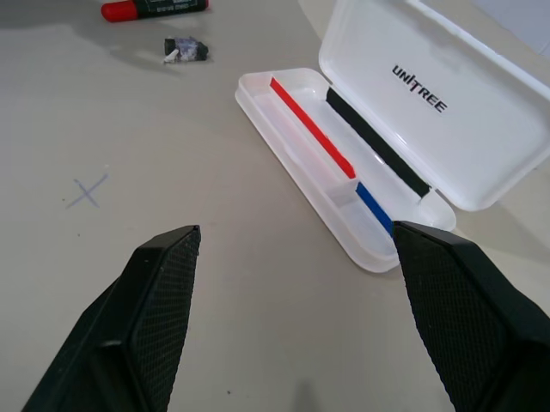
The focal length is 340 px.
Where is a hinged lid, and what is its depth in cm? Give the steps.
Location: (459, 111)
Edge pixels: (388, 143), (475, 40)
Span in the image = √((475 - 388)² + (143 - 40)²) = 135 px
Physical span ≈ 8.6 cm
Depth = focal length · physical span / span in the image = 340 · 8.6 / 135 = 21.7 cm
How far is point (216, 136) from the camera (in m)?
0.26
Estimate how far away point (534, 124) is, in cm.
18.2
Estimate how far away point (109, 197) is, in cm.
20.6
